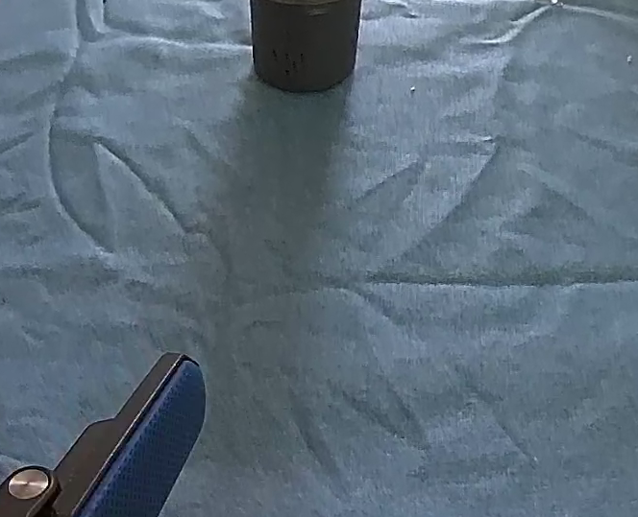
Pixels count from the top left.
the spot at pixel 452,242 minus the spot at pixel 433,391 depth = 2 inches
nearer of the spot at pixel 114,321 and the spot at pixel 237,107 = the spot at pixel 114,321
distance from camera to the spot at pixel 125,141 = 15 inches
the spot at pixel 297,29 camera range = 14 inches
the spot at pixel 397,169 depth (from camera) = 15 inches
